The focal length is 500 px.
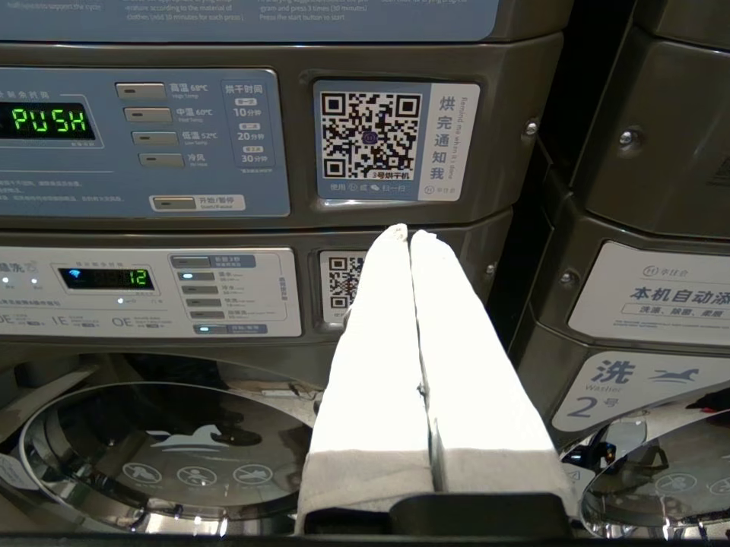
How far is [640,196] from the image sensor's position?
36.1 cm

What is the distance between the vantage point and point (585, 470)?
63.9 centimetres

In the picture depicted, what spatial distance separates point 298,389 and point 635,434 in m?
0.395

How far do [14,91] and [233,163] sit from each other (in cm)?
12.9

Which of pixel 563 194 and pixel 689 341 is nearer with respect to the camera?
pixel 563 194

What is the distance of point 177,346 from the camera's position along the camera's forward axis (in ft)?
1.486

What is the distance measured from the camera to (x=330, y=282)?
410 mm

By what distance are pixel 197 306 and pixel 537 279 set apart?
30.9cm

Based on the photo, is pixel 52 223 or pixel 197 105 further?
pixel 52 223

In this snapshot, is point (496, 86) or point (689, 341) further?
point (689, 341)

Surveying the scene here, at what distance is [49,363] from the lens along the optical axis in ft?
1.658

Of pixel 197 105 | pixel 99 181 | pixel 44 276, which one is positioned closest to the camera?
pixel 197 105

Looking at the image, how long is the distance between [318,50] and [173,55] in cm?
8.0

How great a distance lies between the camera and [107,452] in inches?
25.45

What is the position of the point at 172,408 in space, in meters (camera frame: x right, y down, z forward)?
(-0.221, 0.156, 0.575)

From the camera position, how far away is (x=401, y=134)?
32.1 centimetres

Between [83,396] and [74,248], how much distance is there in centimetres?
25.3

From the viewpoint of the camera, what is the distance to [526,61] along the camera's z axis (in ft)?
0.984

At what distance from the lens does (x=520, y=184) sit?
380 mm

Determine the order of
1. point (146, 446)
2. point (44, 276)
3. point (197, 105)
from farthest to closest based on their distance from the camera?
point (146, 446)
point (44, 276)
point (197, 105)

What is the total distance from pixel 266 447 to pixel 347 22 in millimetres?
522

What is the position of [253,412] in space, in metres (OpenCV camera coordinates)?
(-0.129, 0.162, 0.581)

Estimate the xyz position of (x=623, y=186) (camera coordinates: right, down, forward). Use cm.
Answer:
(18.8, -6.3, 36.3)
